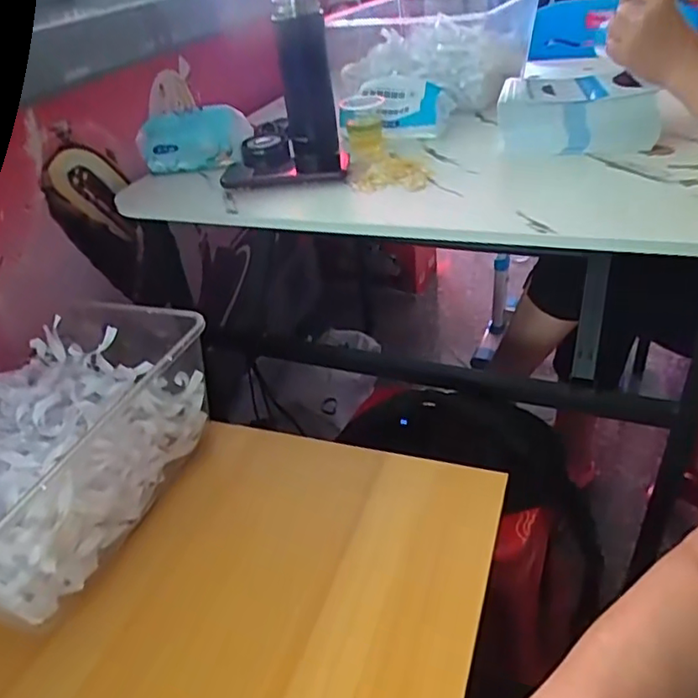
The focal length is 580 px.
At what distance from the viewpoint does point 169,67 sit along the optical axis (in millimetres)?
903

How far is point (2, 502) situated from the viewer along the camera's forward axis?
0.475 metres

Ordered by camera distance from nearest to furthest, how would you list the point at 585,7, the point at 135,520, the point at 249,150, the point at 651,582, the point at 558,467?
the point at 651,582 < the point at 135,520 < the point at 558,467 < the point at 249,150 < the point at 585,7

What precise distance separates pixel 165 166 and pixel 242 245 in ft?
1.188

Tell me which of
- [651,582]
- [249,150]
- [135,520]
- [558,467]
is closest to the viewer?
[651,582]

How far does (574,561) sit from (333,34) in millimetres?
861

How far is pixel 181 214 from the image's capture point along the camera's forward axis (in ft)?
2.413

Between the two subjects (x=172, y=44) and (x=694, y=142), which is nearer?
(x=694, y=142)

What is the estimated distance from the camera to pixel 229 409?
1031mm

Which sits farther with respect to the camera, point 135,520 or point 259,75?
point 259,75

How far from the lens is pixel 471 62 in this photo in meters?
0.897

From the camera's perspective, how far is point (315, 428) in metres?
1.287

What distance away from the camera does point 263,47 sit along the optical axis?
30.64 inches

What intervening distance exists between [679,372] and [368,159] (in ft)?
3.774

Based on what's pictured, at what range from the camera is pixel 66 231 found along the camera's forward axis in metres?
0.760

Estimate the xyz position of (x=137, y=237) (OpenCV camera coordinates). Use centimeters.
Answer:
(-31.5, -16.5, 86.7)

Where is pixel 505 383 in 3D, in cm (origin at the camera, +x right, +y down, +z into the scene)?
(20.4, 4.5, 75.9)

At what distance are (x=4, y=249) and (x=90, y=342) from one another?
0.170 m

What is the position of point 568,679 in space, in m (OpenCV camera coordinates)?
(0.122, 0.184, 0.324)

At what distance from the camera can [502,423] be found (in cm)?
75.5

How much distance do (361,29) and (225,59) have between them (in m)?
0.212

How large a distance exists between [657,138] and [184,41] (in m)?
0.679

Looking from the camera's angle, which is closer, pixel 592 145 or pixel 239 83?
pixel 592 145
